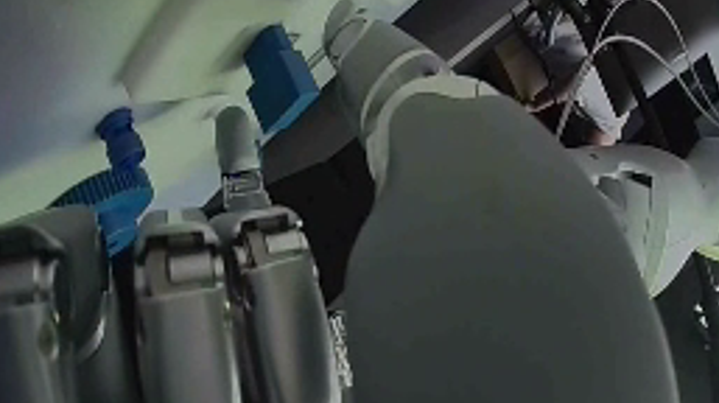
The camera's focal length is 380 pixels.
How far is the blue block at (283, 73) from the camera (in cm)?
12.9
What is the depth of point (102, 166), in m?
0.143
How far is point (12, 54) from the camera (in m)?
0.065
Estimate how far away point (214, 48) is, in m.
0.117
